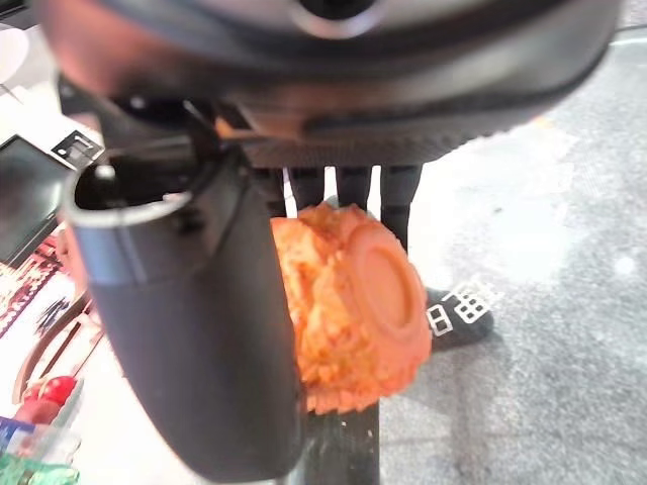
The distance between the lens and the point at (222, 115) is 4.7 cm.
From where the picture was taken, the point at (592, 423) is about 10.6 cm away.
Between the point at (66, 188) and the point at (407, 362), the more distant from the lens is the point at (407, 362).
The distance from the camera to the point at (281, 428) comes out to 6.6 cm.
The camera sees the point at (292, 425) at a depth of 7.1 cm.
